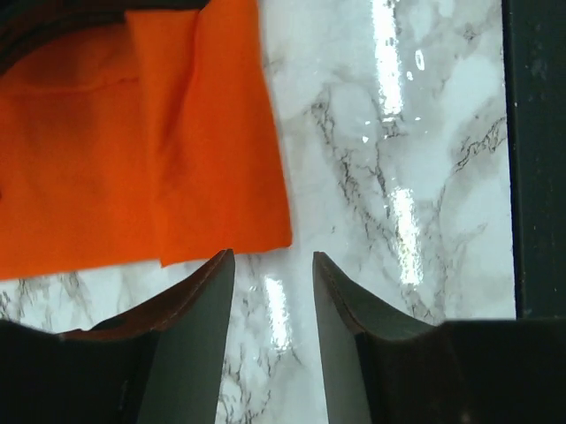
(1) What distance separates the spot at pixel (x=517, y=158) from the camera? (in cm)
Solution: Around 21.1 centimetres
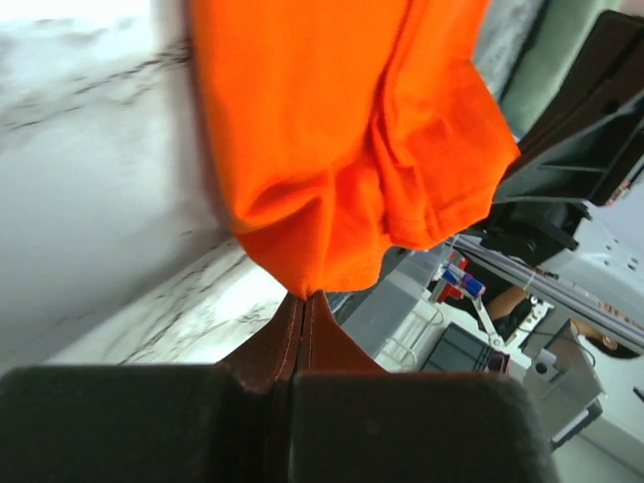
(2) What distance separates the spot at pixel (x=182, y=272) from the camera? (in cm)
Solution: Around 14.5 centimetres
